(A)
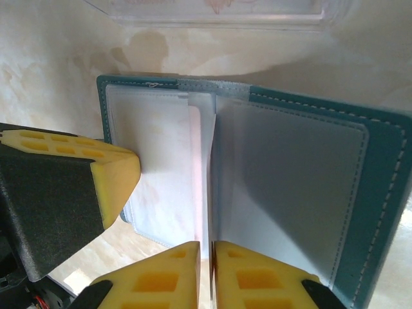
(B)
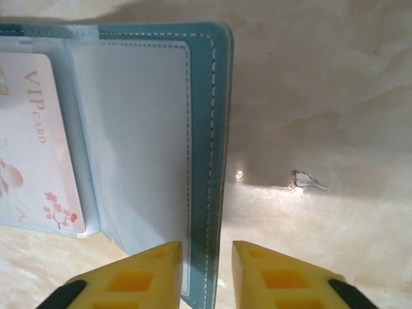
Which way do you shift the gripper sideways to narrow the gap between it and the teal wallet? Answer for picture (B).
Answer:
Left
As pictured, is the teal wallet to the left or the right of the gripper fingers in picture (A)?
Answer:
Right
